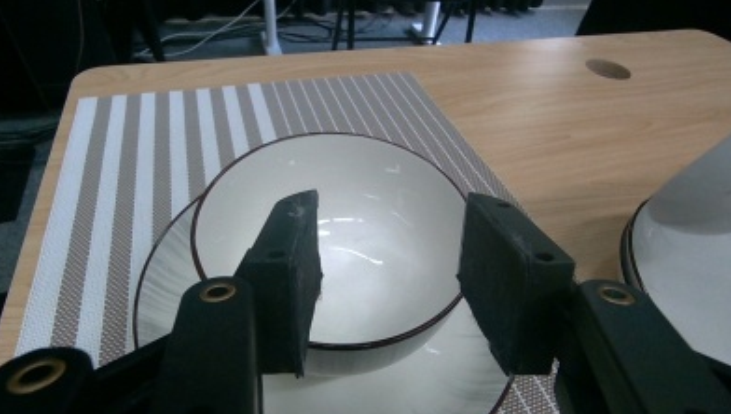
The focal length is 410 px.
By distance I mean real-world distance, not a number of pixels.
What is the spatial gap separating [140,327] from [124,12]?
1621mm

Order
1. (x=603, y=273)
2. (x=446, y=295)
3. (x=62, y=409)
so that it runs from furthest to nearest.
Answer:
(x=603, y=273) > (x=446, y=295) > (x=62, y=409)

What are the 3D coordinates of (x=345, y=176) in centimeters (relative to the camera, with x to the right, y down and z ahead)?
(-1.0, -1.6, 20.8)

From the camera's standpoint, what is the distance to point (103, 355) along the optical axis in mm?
187

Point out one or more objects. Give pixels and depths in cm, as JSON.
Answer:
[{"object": "white bowl", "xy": [370, 241], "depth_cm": 21.9}, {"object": "striped mat", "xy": [144, 137], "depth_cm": 30.5}]

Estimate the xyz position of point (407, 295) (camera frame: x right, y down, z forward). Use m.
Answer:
(0.021, 0.045, 0.207)

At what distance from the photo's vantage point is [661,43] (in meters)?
0.539

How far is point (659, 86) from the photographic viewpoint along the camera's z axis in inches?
17.73

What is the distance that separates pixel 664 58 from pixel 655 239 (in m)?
0.381

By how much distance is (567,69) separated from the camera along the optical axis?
0.458 meters

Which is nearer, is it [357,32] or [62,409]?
[62,409]

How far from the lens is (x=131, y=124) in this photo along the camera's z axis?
1.034 ft

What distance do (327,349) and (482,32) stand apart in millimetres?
2268

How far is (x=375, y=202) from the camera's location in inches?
8.22

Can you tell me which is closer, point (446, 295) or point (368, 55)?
point (446, 295)

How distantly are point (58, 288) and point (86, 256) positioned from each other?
22 mm

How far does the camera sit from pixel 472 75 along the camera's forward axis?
0.427 metres

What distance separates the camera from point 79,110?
0.322 m
